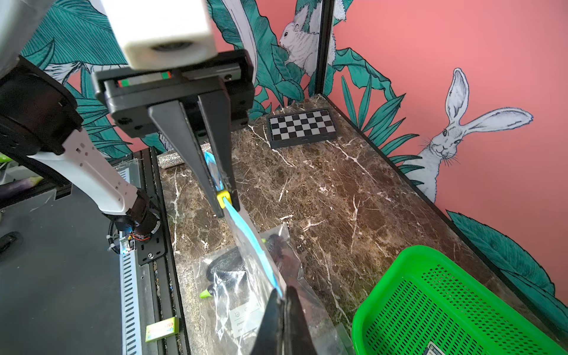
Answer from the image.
### What distance is the point at <433, 145> from the camera at? Use a full sentence.
The image puts the point at <433, 145> at a depth of 0.542 m.

### How far does the camera sit from the point at <472, 289>? Tell me briefly.
The depth of the point at <472, 289> is 0.385 m.

### Farther one, the point at <256, 178> or the point at <302, 287>? Use a full sentence.
Of the pair the point at <256, 178> and the point at <302, 287>, the one farther out is the point at <256, 178>.

### Estimate how far from the lens the point at <311, 301> is. Use a full sentence.
The range from the camera to the point at <311, 301> is 0.464 m.

### How far from the camera would you say the point at <80, 47> is? Use a full sentence.
The camera sees the point at <80, 47> at a depth of 0.490 m.

### Estimate the real-world distance between the point at <302, 287> and the point at <290, 336>. Use a full sentence.
The estimated distance from the point at <290, 336> to the point at <302, 287> is 0.456 m.

### How far is the point at <290, 336> from where the picture was taken? Use a full sentence.
The estimated depth of the point at <290, 336> from the camera is 0.065 m.

